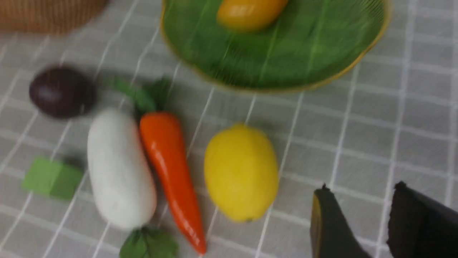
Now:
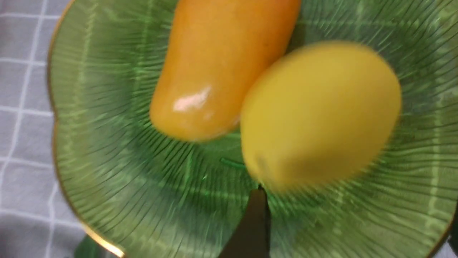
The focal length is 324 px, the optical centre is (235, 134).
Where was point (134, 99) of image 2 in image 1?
[205, 14]
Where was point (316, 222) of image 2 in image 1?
[299, 79]
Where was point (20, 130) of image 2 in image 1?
[129, 21]
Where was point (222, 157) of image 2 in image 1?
[251, 50]
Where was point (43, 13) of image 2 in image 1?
out of view
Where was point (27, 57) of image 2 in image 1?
out of view
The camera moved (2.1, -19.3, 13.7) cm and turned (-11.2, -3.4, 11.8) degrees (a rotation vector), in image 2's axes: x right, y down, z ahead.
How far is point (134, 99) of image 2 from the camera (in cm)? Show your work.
Match in image 1: (205, 14)
Lens distortion: small
With the camera's turn undone = (205, 14) rotated by (11.2, 3.4, -11.8) degrees = (189, -55)
Parallax in y = -55 - 99 = -154 px
Pixels from centre = -55 - 134 = -189 px
Depth = (focal length · move down - pixels from centre · move ahead) / parallax = (324 · (-19.3) - (-189) · 13.7) / (-154) = (-6253.2 - (-2589.3)) / (-154) = -3663.9 / (-154) = 23.8 cm
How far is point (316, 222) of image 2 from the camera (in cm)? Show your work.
Match in image 1: (299, 79)
Lens distortion: small
With the camera's turn undone = (299, 79) rotated by (11.2, 3.4, -11.8) degrees = (303, -5)
Parallax in y = -5 - 222 = -227 px
Pixels from centre = -5 - 134 = -139 px
Depth = (focal length · move down - pixels from centre · move ahead) / parallax = (324 · (-19.3) - (-139) · 13.7) / (-227) = (-6253.2 - (-1904.3)) / (-227) = -4348.9 / (-227) = 19.2 cm
